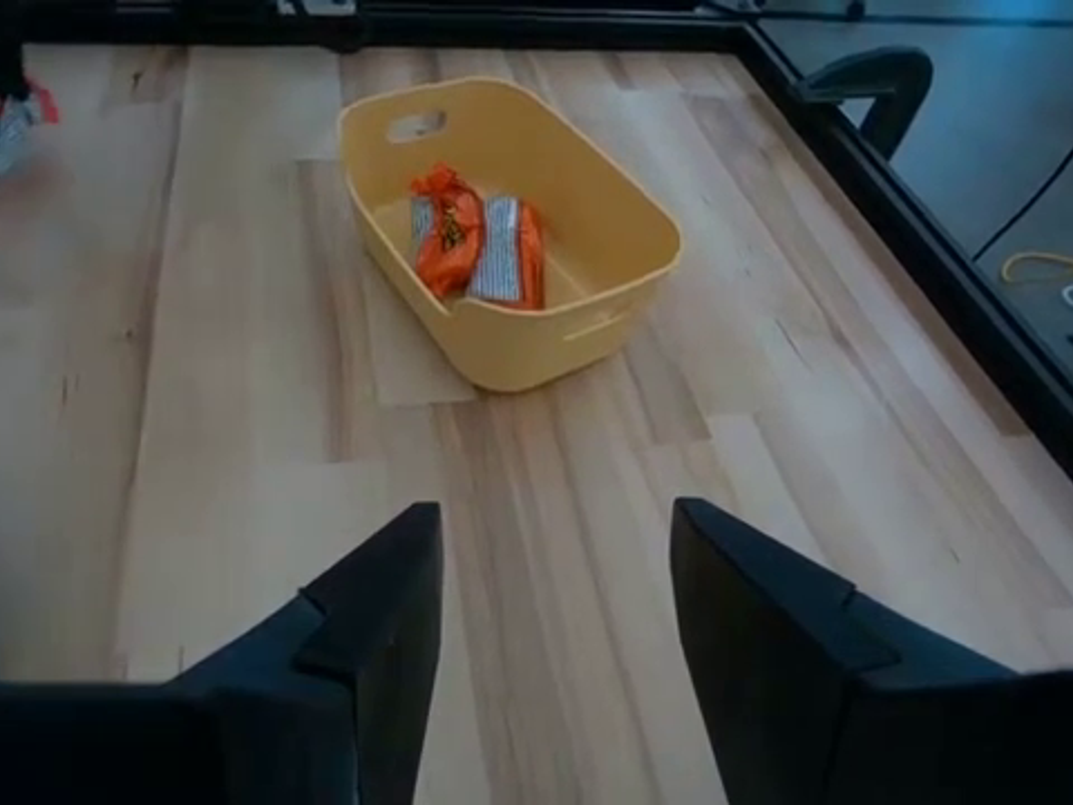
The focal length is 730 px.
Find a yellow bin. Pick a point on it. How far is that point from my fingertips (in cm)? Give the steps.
Where the fingertips would meet: pixel (540, 530), depth ≈ 10.9 cm
Yellow bin: pixel (501, 137), depth ≈ 36.0 cm
Ahead = object depth − fingertip depth = 36.0 − 10.9 = 25.1 cm
Right of the fingertips ≈ 0.5 cm
Down from the fingertips ≈ -15.1 cm
Straight-line distance = √(ahead² + right² + down²) = √(25.1² + 0.5² + (-15.1)²) = 29.3 cm
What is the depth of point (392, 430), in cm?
29.3
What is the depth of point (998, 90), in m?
2.548
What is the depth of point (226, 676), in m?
0.059
